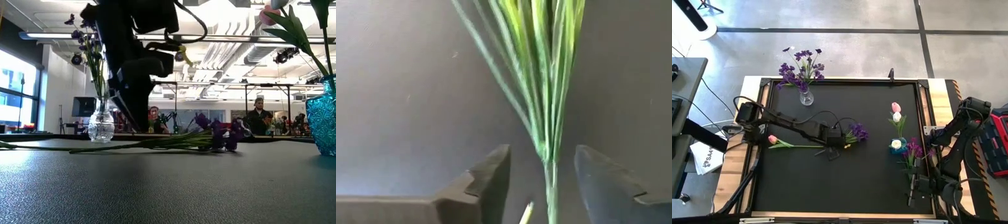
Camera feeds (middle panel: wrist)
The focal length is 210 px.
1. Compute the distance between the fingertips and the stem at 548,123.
roughly 2.3 cm
